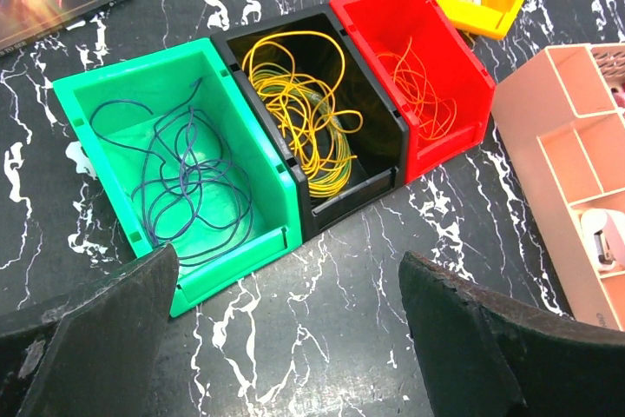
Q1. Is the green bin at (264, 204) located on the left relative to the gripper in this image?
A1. Yes

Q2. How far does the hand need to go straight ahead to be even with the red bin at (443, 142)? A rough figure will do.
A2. 0.21 metres

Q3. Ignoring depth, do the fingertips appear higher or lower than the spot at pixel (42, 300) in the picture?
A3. Higher

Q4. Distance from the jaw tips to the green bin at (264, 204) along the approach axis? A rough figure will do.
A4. 0.13 metres

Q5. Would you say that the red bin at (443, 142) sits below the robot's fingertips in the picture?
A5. No

